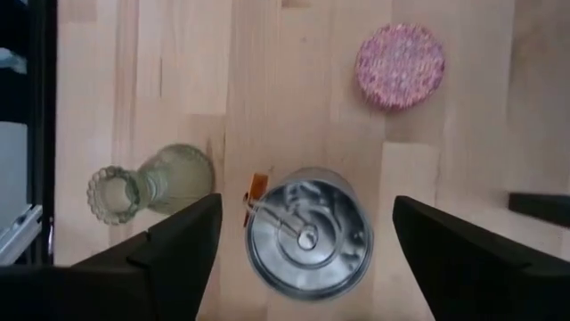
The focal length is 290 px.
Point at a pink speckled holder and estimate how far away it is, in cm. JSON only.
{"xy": [400, 66], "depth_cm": 20.7}
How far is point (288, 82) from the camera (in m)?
0.258
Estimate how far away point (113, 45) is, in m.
0.285
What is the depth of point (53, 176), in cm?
30.3
